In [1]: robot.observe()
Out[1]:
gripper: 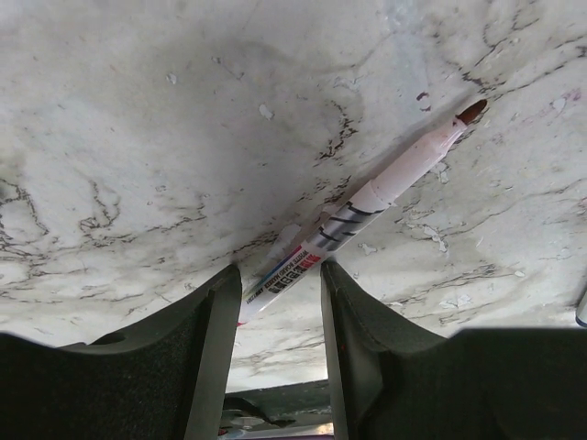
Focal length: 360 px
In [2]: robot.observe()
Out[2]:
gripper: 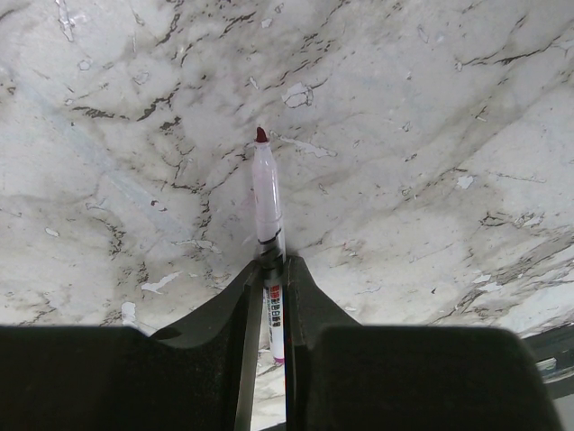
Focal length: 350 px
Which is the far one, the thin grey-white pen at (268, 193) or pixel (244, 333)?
thin grey-white pen at (268, 193)
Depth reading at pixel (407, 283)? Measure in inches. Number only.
6.6
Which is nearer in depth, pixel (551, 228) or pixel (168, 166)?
pixel (168, 166)
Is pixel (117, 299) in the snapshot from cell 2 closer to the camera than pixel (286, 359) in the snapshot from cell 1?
yes
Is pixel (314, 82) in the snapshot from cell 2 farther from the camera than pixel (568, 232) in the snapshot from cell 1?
no
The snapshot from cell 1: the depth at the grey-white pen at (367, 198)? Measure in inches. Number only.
4.4
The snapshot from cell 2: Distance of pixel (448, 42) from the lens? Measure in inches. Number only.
3.9
